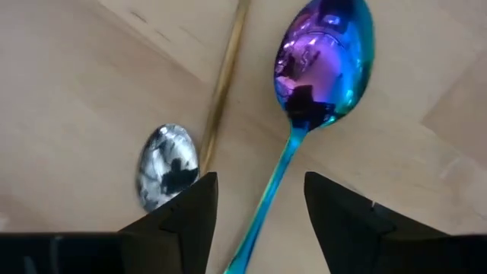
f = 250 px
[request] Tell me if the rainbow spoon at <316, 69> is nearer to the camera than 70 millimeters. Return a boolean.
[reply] false
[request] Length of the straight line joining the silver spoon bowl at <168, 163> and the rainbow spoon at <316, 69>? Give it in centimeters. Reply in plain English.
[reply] Straight-line distance, the silver spoon bowl at <168, 163> to the rainbow spoon at <316, 69>: 9.2 centimeters.
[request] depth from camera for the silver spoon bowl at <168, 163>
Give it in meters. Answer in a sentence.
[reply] The camera sees the silver spoon bowl at <168, 163> at a depth of 0.139 meters.
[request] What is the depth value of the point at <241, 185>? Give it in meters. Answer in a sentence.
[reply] Looking through the camera, the point at <241, 185> is about 0.140 meters away.
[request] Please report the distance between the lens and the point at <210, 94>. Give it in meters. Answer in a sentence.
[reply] The distance from the camera to the point at <210, 94> is 0.132 meters.
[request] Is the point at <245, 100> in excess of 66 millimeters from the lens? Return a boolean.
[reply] true
